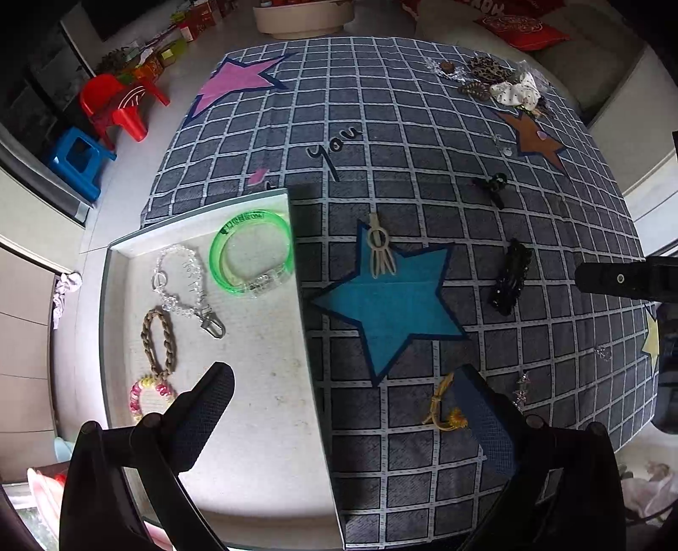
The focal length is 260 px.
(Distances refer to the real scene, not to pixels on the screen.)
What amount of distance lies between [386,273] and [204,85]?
0.449 metres

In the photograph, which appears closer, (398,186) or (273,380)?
(273,380)

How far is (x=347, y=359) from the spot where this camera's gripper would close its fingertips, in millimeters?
66

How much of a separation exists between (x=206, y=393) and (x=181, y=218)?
180 mm

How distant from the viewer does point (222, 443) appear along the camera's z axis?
172 mm

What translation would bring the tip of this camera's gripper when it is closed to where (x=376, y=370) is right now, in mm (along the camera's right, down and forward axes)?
(26, 26, 61)

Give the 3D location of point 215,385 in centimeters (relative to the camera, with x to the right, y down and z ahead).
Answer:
(-4.7, 3.6, 8.5)

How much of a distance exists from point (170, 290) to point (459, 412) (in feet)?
0.890

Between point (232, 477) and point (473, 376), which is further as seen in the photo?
point (232, 477)

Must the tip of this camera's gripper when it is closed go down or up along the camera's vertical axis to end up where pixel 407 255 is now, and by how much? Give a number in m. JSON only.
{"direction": "up", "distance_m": 0.063}

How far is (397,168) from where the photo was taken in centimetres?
23.5

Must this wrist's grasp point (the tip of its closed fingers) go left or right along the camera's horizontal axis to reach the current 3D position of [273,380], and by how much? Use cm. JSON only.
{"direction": "left", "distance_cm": 5.2}

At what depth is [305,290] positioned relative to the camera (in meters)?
0.208

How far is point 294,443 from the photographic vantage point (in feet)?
0.569

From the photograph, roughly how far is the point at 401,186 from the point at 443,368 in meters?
0.167

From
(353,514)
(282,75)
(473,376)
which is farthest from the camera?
(282,75)

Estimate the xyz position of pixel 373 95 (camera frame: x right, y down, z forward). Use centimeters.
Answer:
(4.1, -25.2, 26.9)

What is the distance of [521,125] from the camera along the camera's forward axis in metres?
0.263

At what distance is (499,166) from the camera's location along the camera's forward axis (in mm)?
238

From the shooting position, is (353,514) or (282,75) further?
(282,75)

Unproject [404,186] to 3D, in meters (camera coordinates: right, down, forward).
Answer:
(0.059, -0.098, 0.230)

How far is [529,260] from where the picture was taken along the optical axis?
8.11 inches

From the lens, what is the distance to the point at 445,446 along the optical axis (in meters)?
0.173

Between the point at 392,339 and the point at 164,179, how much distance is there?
1.028ft

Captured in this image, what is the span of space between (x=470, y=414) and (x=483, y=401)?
0.012 meters

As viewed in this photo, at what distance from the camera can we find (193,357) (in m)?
0.190

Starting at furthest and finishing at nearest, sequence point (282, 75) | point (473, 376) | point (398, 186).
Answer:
point (282, 75), point (398, 186), point (473, 376)
